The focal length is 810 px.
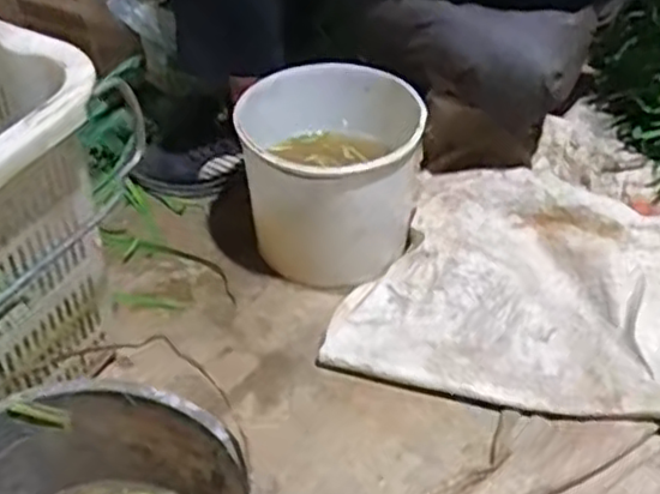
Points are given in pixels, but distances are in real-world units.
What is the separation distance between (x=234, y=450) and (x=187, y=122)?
713 mm

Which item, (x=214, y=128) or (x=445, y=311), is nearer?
(x=445, y=311)

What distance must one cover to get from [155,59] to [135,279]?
361 mm

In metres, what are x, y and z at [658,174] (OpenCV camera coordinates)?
(0.465, -0.103, 1.131)

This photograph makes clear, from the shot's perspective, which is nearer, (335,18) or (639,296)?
(639,296)

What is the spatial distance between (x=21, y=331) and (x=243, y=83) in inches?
17.86

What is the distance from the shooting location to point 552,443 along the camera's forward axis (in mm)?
829

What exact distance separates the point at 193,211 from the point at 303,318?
251 millimetres

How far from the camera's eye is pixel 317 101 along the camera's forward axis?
1088 mm

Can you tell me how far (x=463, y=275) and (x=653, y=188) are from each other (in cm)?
35.4

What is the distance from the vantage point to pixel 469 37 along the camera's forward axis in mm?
946

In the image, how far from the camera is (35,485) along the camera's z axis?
674mm

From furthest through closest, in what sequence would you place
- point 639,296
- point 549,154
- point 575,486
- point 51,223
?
point 549,154
point 639,296
point 575,486
point 51,223

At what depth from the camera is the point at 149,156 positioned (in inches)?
45.06

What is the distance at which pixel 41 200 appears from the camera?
706 millimetres

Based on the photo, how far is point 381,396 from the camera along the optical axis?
35.46 inches

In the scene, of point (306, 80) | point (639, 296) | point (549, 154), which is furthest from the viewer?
point (549, 154)

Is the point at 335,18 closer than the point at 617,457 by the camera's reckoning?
No

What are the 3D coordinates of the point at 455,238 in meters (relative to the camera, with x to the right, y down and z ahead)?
(0.159, -0.011, 1.016)

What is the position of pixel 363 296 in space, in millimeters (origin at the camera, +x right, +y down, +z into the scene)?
(41, 62, 999)

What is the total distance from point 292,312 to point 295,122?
0.273 meters

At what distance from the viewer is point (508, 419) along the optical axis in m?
0.867

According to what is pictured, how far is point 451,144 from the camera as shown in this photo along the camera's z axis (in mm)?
1124
